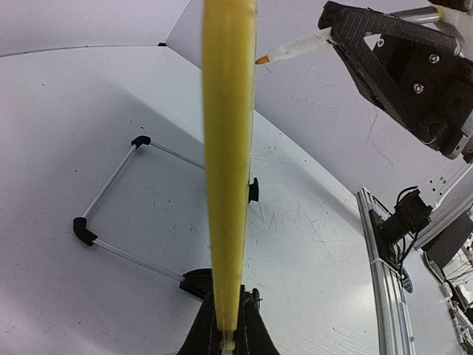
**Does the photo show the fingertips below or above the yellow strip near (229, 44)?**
below

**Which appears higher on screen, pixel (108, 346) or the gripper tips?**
the gripper tips

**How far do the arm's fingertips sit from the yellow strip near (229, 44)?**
roughly 3.6 inches

